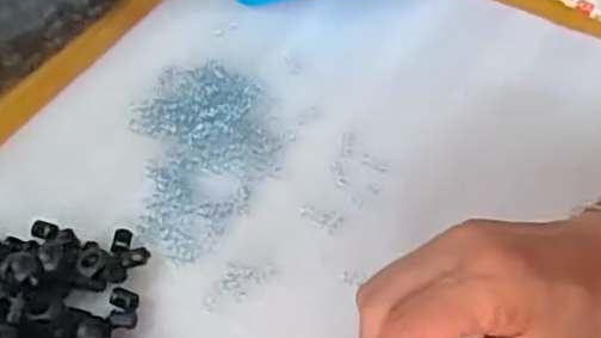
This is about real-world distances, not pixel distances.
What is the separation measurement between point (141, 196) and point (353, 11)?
7.63 inches

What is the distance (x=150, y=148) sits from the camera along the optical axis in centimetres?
46.5

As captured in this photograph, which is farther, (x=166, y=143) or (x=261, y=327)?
(x=166, y=143)

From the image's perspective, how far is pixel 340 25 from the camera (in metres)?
0.51

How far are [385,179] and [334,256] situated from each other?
57 mm

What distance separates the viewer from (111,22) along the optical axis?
0.54m

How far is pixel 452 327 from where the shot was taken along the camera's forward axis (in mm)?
274

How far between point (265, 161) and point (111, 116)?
0.11 m

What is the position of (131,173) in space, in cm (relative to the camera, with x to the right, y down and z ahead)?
(-9.9, 0.2, 45.6)

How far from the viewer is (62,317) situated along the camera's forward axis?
394 mm

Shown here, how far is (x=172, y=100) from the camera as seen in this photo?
0.48 m

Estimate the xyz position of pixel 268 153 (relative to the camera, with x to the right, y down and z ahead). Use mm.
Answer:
(-19, -10, 454)

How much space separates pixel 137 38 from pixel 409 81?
0.624 ft

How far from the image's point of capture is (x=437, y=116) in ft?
1.53

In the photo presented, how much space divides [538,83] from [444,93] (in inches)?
2.47

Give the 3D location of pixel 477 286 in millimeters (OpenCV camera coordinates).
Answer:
(65, 42, 273)

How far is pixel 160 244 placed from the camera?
1.396 ft

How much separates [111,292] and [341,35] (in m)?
0.22

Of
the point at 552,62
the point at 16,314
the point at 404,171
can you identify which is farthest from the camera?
the point at 552,62

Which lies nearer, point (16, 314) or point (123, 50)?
point (16, 314)

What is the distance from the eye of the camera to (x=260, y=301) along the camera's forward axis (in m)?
0.40

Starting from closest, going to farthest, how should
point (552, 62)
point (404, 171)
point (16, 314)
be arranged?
1. point (16, 314)
2. point (404, 171)
3. point (552, 62)

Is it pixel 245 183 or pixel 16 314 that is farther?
pixel 245 183
